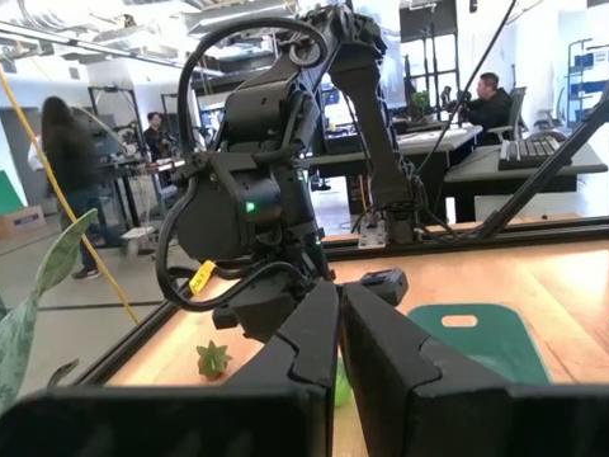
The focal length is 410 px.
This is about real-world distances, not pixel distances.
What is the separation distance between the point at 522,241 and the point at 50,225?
18.988 feet

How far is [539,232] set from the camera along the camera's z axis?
2.332 feet

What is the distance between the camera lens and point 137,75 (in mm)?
5244

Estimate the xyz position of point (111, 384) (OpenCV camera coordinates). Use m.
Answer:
(-0.222, 0.178, 0.466)

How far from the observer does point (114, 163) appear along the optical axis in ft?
13.913

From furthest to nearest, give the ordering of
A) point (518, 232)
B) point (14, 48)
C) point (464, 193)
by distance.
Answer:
point (14, 48), point (464, 193), point (518, 232)

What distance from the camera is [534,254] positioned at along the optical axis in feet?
2.174

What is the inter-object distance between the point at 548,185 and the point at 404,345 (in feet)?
3.565

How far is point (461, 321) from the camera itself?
0.424 metres

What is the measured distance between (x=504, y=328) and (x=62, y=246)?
379 millimetres

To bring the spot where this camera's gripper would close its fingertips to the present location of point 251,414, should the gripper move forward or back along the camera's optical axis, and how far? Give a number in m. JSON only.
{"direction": "back", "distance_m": 0.074}

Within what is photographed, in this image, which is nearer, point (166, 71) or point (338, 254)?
point (338, 254)

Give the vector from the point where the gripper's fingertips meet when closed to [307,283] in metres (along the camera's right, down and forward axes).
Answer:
(-0.008, 0.022, 0.202)

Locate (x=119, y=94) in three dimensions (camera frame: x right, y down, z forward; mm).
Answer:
(-2243, -1625, 4975)

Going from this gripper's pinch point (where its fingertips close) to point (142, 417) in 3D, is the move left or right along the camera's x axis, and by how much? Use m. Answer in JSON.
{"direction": "left", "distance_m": 0.024}

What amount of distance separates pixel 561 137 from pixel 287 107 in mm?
1204

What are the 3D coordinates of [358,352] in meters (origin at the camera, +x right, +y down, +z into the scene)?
(0.012, 0.026, 0.088)

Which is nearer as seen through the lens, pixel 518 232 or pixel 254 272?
pixel 254 272

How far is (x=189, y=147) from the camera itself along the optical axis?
0.967ft

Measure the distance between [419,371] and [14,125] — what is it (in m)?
6.535

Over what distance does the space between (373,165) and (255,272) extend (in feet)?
1.354

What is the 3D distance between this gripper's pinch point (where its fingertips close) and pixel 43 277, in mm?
115

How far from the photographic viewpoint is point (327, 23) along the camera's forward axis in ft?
1.411

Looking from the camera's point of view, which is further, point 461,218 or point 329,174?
point 329,174

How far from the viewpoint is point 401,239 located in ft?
2.459

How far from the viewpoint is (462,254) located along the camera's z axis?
70.9 cm

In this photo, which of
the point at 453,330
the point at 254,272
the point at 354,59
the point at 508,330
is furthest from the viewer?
the point at 354,59
